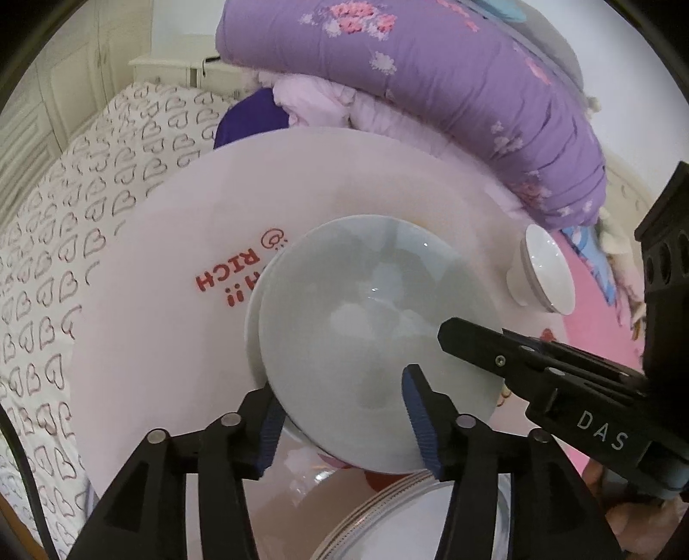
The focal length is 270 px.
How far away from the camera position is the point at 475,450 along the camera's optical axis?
6.0cm

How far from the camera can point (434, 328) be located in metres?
0.155

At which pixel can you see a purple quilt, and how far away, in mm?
[431, 78], 324 mm

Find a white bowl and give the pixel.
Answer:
(254, 315)

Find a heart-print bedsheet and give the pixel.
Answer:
[52, 241]

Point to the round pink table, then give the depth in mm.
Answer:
[181,267], 178 mm

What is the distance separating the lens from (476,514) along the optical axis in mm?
40

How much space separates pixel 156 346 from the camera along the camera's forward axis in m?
0.155

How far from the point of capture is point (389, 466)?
0.303 ft

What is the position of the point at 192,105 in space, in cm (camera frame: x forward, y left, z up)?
(68.4, 57.1, 73.5)

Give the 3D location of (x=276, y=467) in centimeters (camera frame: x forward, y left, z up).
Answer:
(15.6, 4.7, -11.4)

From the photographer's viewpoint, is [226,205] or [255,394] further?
[226,205]

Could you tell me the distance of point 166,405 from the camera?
0.145 meters

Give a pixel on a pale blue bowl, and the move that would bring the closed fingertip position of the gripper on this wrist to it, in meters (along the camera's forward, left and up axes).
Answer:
(375, 345), offset (0.025, -0.018, 0.009)

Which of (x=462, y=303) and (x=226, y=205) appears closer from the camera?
(x=462, y=303)

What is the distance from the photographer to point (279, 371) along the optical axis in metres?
0.106

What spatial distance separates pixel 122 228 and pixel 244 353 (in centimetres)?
15.6

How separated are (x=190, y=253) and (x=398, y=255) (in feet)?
0.510

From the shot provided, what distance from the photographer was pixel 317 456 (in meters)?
0.167

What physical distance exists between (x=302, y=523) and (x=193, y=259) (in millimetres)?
215

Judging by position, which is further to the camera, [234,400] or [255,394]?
[234,400]

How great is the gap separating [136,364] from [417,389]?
0.597 ft
